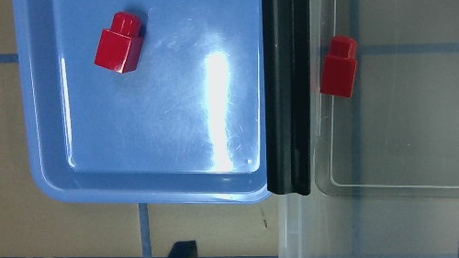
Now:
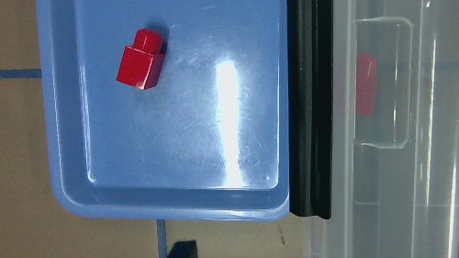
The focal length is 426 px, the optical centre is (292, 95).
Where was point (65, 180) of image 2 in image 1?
[45, 165]
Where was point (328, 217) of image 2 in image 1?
[307, 193]
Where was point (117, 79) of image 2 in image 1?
[96, 63]
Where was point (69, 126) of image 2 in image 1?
[47, 111]
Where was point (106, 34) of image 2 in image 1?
[84, 18]
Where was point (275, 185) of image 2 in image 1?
[257, 168]
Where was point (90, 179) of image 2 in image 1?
[71, 164]
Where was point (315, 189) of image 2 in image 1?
[291, 166]
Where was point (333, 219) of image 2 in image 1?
[309, 196]
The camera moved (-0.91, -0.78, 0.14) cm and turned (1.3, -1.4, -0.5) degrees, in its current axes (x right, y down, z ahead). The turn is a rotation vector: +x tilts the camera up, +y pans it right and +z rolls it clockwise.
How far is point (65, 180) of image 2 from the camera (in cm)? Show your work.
In image 1: (45, 165)
Lens distortion: small
Without the rotation = (45, 165) rotated by (-1.3, 1.4, 0.5) degrees = (57, 172)
Shift in x = 57 − 65 = -8 px, too small to triangulate
Depth ≈ 44.8 cm
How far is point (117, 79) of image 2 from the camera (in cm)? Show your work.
In image 1: (96, 63)
Lens distortion: small
Without the rotation = (96, 63) rotated by (-1.3, 1.4, 0.5) degrees = (109, 71)
Shift in x = 109 − 117 = -8 px, too small to triangulate
Depth ≈ 42.0 cm
